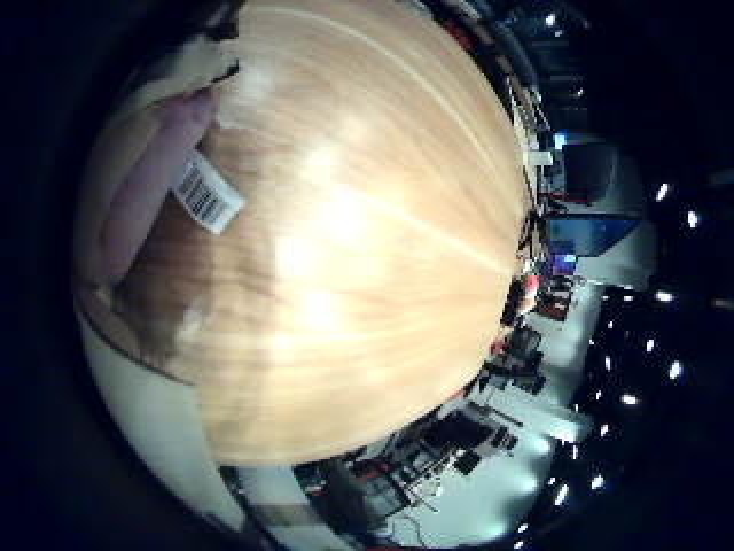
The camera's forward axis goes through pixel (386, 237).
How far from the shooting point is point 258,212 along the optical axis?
3.15 inches

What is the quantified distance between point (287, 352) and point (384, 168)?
150mm

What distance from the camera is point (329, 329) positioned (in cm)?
11.5

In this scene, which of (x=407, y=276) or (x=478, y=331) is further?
(x=478, y=331)

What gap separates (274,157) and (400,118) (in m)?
0.109

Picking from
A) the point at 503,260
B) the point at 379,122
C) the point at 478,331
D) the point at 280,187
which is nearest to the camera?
the point at 280,187

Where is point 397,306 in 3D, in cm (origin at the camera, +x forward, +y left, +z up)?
(15.2, -1.3, -4.9)

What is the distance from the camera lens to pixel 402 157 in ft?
0.433

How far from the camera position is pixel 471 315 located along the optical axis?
0.853 ft

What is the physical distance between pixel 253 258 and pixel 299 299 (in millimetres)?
38

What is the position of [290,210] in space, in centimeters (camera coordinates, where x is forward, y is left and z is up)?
(9.0, 5.4, 2.5)

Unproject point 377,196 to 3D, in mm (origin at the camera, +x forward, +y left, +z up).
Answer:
(124, 5, 42)

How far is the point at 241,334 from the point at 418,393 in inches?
9.73

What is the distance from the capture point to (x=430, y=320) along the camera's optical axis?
0.613 feet

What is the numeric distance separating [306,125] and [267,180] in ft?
0.140

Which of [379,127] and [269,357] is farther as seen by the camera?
[379,127]

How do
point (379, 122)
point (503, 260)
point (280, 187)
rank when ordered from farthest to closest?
point (503, 260) > point (379, 122) > point (280, 187)

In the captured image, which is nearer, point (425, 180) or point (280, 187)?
point (280, 187)

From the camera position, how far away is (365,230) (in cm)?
12.2

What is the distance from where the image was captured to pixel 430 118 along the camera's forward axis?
0.476ft

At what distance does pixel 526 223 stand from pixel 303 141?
0.921 meters

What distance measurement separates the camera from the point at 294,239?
9.5cm

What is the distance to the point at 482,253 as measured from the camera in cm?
24.9
